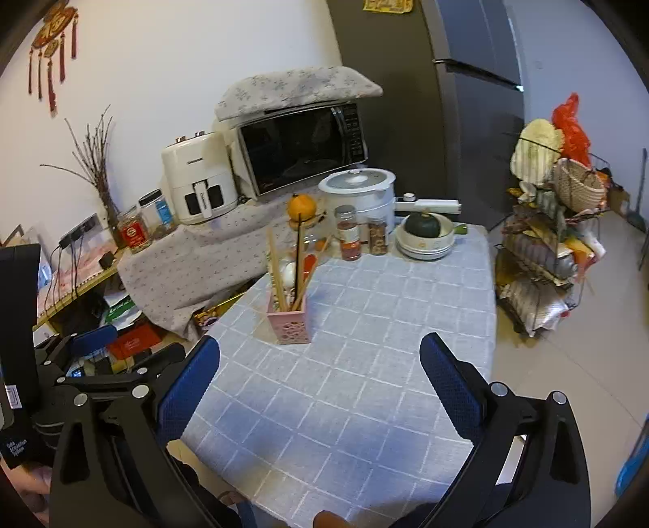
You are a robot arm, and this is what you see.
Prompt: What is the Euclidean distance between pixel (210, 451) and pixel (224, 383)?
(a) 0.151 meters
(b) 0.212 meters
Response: (a)

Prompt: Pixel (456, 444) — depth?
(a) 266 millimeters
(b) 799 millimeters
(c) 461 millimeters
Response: (a)

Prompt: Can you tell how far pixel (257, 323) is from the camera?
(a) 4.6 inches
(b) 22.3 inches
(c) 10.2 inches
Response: (b)

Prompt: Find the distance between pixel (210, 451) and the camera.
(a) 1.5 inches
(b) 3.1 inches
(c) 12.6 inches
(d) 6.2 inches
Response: (c)

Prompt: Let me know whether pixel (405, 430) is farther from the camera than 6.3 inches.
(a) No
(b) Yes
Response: (b)

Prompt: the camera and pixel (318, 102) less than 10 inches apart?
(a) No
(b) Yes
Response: (a)

